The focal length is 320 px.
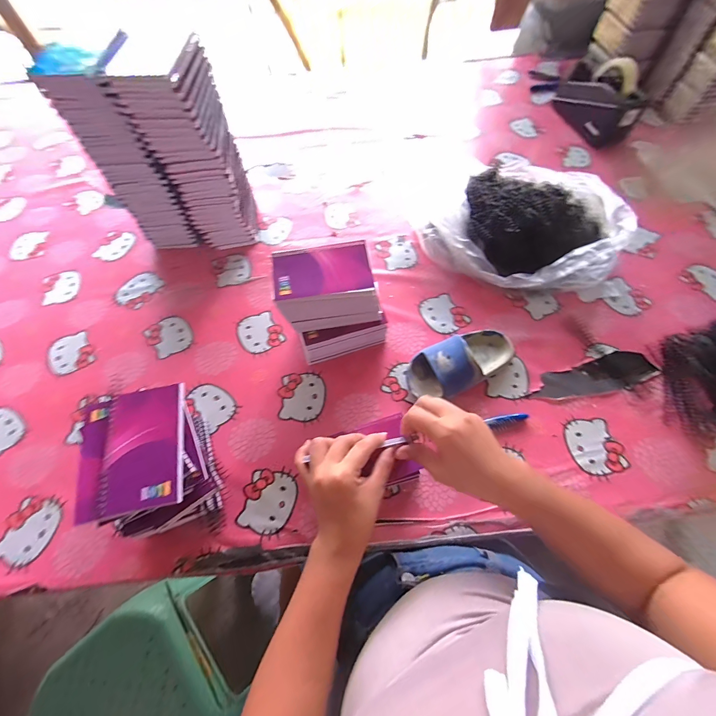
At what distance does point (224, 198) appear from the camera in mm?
567

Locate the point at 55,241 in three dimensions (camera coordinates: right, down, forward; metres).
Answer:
(-0.627, -0.242, 0.673)

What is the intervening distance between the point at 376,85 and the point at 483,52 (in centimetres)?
47.1

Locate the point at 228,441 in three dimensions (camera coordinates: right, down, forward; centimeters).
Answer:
(-19.0, 12.2, 47.5)

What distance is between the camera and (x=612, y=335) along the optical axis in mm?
537

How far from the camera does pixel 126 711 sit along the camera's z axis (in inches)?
21.47

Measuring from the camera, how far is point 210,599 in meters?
1.00

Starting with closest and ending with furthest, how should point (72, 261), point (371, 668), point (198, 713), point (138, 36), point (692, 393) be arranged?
point (371, 668) → point (692, 393) → point (198, 713) → point (72, 261) → point (138, 36)

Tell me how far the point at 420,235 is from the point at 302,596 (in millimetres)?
573

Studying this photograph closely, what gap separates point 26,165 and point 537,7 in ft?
5.06

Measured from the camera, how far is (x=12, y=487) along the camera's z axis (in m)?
0.46

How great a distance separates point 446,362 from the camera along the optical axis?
18.61 inches

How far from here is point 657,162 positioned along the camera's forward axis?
74.4 cm

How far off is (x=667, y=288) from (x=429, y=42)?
152.9 cm

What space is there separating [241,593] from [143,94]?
129.3 cm

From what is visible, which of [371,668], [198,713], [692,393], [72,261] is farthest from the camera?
[72,261]

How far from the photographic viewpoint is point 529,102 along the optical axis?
0.87 m

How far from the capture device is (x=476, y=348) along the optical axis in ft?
1.74

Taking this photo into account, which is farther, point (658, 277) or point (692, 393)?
point (658, 277)

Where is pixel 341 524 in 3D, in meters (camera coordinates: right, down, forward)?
(-0.016, 0.157, 0.307)

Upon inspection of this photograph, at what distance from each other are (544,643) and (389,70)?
197.3 centimetres

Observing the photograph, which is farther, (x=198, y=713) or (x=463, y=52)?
(x=463, y=52)

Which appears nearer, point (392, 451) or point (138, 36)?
point (392, 451)
